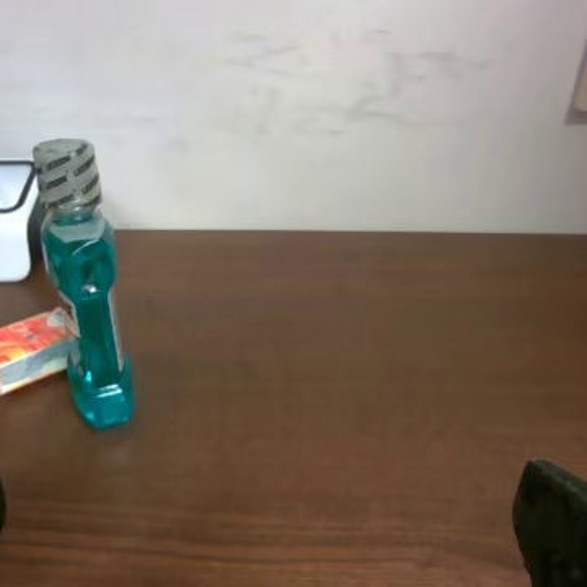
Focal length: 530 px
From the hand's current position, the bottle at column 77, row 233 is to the left.
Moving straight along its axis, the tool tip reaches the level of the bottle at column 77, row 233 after 19 cm.
